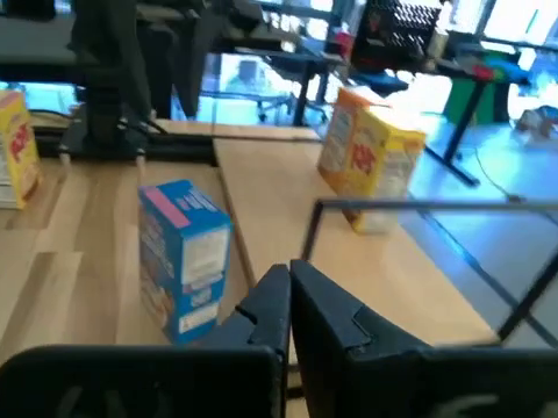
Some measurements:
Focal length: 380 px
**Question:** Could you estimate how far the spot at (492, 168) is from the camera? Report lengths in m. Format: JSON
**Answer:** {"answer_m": 3.22}

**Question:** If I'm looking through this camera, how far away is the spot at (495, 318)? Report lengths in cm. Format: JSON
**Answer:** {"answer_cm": 170}

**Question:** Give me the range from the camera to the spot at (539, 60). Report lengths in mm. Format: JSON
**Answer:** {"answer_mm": 4256}

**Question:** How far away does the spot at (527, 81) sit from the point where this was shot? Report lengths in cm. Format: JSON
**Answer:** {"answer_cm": 269}

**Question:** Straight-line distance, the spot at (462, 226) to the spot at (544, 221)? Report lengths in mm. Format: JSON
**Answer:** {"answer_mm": 685}

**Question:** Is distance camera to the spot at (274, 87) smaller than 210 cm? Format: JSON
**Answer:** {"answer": false}

